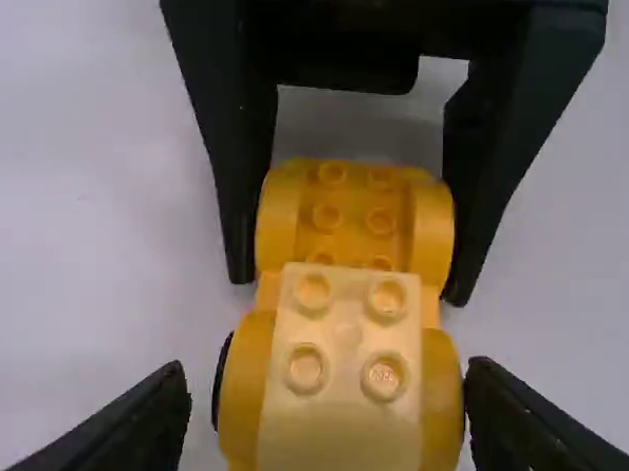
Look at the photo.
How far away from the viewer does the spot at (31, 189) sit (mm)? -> About 155 mm.
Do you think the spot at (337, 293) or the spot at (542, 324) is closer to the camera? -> The spot at (337, 293).
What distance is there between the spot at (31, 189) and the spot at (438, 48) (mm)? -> About 152 mm.
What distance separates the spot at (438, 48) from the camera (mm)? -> About 125 mm.
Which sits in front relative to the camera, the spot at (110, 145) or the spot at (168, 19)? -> The spot at (168, 19).
